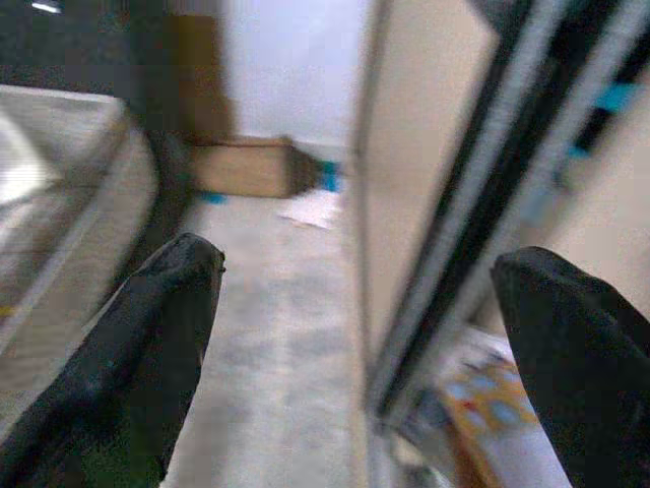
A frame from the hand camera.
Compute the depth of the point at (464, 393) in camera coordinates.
53.9 centimeters
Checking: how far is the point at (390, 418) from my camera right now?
69.1 centimeters
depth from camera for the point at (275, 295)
104.6 centimeters
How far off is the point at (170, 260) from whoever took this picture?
8.0 centimeters
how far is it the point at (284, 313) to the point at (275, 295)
6.0 centimeters
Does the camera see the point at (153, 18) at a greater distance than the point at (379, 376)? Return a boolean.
true
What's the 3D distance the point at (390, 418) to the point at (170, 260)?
69.3 centimeters
